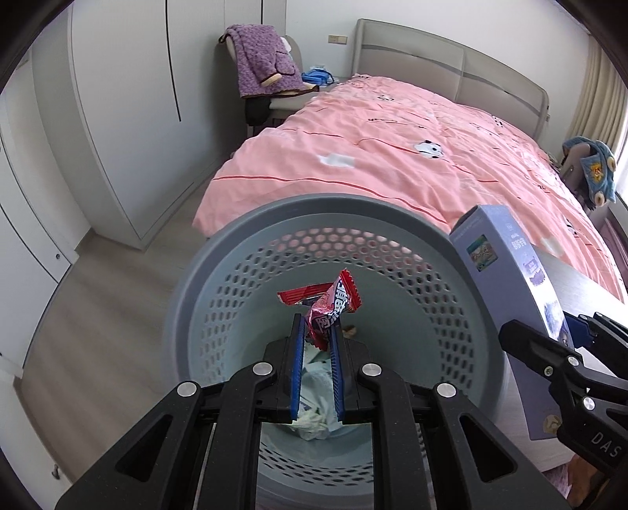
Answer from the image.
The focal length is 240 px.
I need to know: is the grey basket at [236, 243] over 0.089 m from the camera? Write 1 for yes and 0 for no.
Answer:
1
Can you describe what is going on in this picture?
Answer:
A black gripper with blue-lined fingers is holding a shiny crumpled wrapper over a round bin with some crumpled material inside. A second gripper on the right is holding a box. Behind them is a bedroom with a bed, pale wardrobes and a chair with clothing draped over it.
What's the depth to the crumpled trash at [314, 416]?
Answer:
The crumpled trash at [314, 416] sits about 0.264 m away.
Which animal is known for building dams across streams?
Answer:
The beaver
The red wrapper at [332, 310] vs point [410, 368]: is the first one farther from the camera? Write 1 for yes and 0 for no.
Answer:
0
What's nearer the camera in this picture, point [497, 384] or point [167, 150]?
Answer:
Point [497, 384] is closer to the camera.
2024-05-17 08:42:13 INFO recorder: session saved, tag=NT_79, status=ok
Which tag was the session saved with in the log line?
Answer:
NT_79
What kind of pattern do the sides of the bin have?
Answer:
The sides are covered in rows of small holes.
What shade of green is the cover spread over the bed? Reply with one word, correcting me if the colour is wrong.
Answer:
Pink
